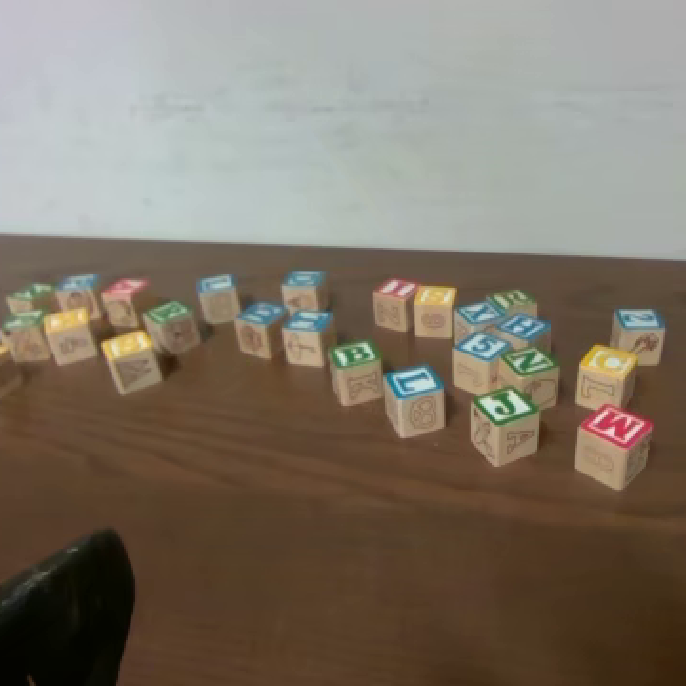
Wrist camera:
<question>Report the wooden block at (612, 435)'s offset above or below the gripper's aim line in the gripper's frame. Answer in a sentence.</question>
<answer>The TCP, moving up or down in the gripper's frame to center on the wooden block at (612, 435), needs to go 113 millimetres down.</answer>
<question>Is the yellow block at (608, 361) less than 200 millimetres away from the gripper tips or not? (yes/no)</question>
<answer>No</answer>
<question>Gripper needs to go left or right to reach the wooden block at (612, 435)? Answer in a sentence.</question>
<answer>With respect to the fingers, the wooden block at (612, 435) is located on the right.</answer>
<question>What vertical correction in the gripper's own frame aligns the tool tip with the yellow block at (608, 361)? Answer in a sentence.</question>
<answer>The up/down move of the end effector in its own frame that lines it up with the yellow block at (608, 361) is 105 millimetres down.</answer>
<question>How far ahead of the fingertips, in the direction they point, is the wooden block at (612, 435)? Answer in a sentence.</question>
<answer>The wooden block at (612, 435) lies ahead of the gripper tips, along the gripper axis, by 210 millimetres.</answer>
